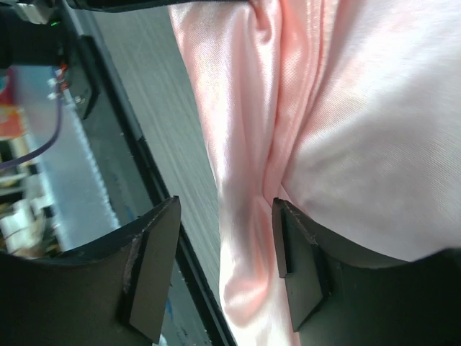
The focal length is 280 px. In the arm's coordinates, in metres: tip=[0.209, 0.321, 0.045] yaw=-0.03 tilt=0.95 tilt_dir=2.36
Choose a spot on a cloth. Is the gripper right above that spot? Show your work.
Cloth: at (328, 100)
Where the gripper would land: (234, 203)
Offset right in the picture ≈ 0.034 m
Offset up in the picture ≈ 0.055 m
Picture right, in the arm's axes = (cos(yaw), sin(yaw)) = (cos(-0.03), sin(-0.03)) = (1.000, -0.030)
Picture up, in the arm's axes = (-sin(yaw), cos(yaw)) = (0.030, 1.000)
Move = offset right × picture right + offset up × picture up = 0.034 × (1.000, -0.030) + 0.055 × (0.030, 1.000) = (0.036, 0.054) m
Target = tip + move = (0.209, 0.321) + (0.036, 0.054) = (0.245, 0.375) m
Length of the move = √(0.036² + 0.054²) = 0.065 m
Lined up (within 0.02 m)? 0.065 ≥ 0.02, so no
